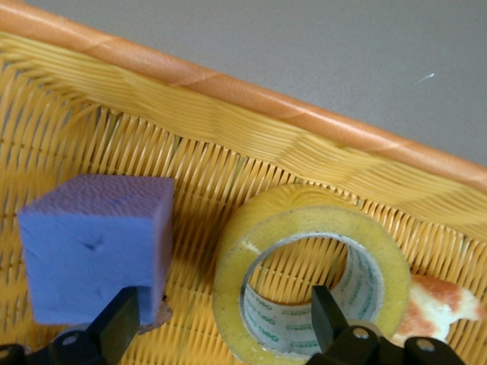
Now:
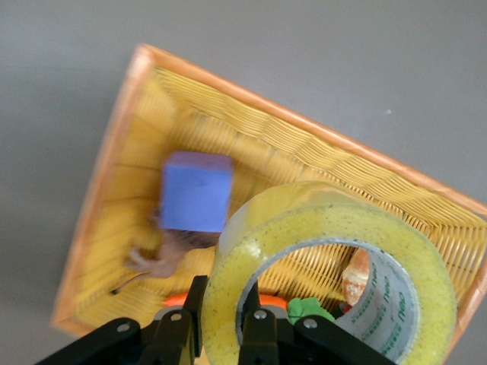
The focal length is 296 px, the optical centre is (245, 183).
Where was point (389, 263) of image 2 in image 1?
moved
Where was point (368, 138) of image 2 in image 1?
[398, 123]
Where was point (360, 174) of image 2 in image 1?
[395, 189]
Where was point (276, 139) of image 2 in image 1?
[241, 142]
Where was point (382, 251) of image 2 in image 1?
moved
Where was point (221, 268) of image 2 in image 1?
moved
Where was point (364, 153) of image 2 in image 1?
[409, 157]
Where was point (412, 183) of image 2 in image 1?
out of view
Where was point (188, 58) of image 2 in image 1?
[75, 16]
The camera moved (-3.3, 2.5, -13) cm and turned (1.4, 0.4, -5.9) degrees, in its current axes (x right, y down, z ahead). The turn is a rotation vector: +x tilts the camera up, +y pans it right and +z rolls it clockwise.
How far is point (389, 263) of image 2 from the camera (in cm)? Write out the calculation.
In image 1: it moved, so can't triangulate
Depth ~ 11.8 cm
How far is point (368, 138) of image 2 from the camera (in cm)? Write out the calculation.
In image 1: (398, 123)
Lens distortion: small
With the camera's turn undone = (398, 123) rotated by (-1.4, -0.4, 5.9) degrees = (400, 146)
Disparity in x = 400 - 368 = 32 px
Pixels from centre = 400 - 245 = 155 px
Depth = (focal length * move right - pixels from centre * move ahead) / disparity = (296 * (-3.3) - 155 * (-13)) / 32 = (-976.8 - (-2015)) / 32 = 1038.2 / 32 = 32.4 cm
